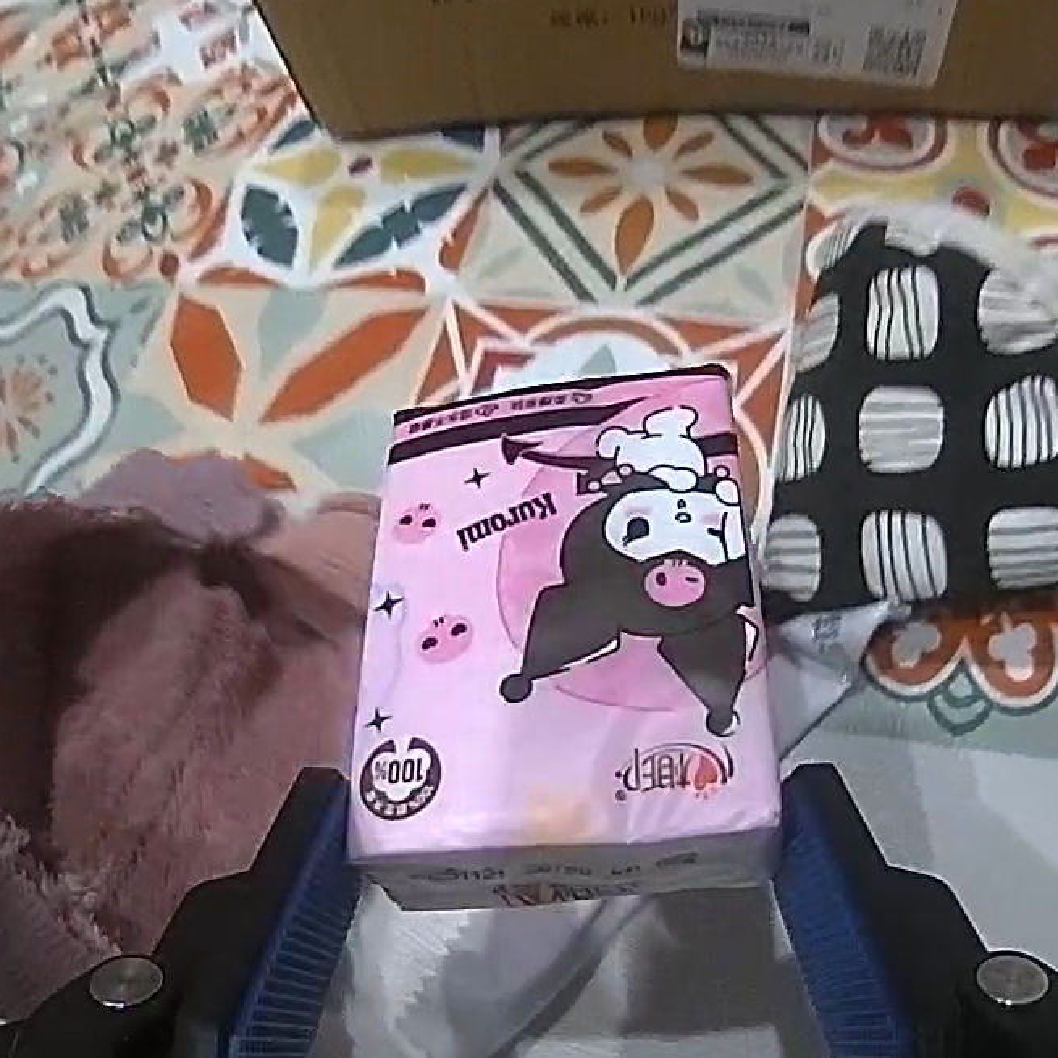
[request] What would the coordinates of the pink tissue pack be in the camera's reference frame (x right, y down, z forward), in metres?
[reply] 0.000, 0.022, 0.106
